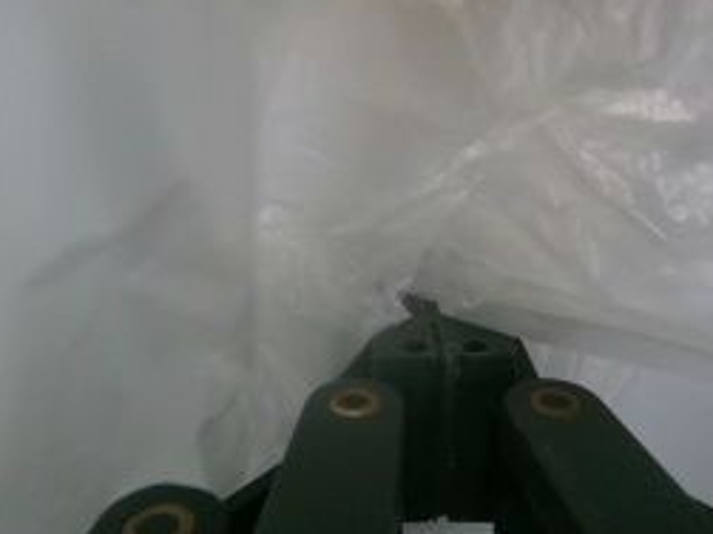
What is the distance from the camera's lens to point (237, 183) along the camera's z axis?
130 millimetres

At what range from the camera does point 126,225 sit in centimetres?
13.8

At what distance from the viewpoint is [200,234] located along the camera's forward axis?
12.7cm

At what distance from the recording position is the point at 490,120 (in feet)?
0.42

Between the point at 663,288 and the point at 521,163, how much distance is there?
4.0 cm

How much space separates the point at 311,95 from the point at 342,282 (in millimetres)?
40

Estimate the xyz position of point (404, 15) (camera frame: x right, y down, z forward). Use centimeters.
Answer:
(1.0, -5.4, 13.1)

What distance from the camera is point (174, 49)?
139mm

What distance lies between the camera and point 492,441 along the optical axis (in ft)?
0.26

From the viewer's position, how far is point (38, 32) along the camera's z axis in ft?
0.43

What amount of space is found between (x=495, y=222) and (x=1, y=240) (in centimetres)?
10.6

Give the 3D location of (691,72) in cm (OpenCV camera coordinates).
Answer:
(7.1, -4.1, 12.9)

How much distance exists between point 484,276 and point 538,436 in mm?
66

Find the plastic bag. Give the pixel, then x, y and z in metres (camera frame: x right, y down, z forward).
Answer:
(668, 208), at (0.066, -0.012, 0.129)

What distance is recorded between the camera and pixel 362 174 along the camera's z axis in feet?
0.43
